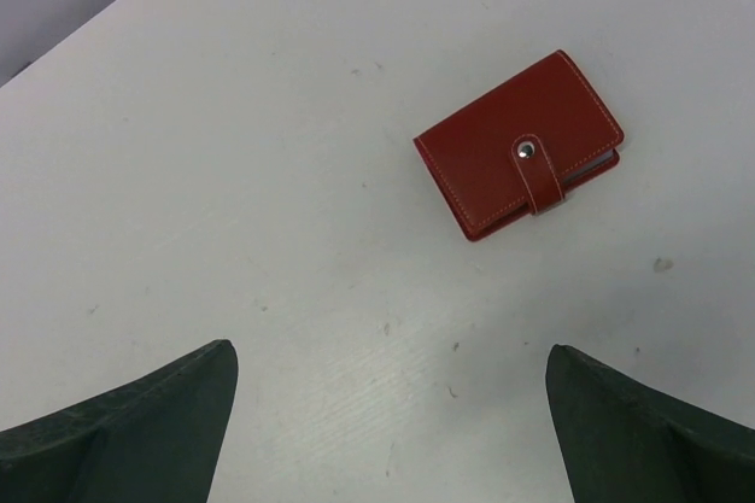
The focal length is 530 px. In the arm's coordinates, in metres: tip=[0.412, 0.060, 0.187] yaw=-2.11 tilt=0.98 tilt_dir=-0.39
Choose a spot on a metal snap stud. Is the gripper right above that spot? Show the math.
Metal snap stud: pixel (526, 147)
Where the gripper would land: (454, 344)
Offset right in the picture ≈ 0.046 m
Offset up in the picture ≈ 0.115 m
Picture right, in the arm's axes = (cos(yaw), sin(yaw)) = (cos(-2.11), sin(-2.11)) = (-0.513, -0.858)
Picture up, in the arm's axes = (-sin(yaw), cos(yaw)) = (0.858, -0.513)
Move = offset right * picture right + offset up * picture up = 0.046 * (-0.513, -0.858) + 0.115 * (0.858, -0.513) = (0.075, -0.098) m
New position = tip + move = (0.412, 0.060) + (0.075, -0.098) = (0.487, -0.038) m
Distance to move = sqrt(0.075^2 + (-0.098)^2) = 0.123 m
Lined up (within 0.02 m)? 0.123 >= 0.02, so no
